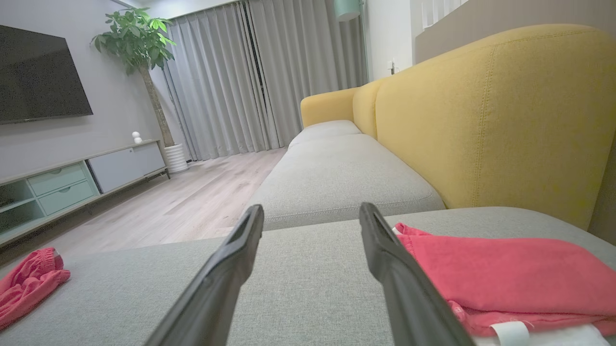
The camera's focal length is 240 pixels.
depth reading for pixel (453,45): 1.09 metres.
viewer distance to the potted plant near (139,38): 2.56 metres.
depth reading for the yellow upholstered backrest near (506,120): 0.46 metres.
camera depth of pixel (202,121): 3.64 metres.
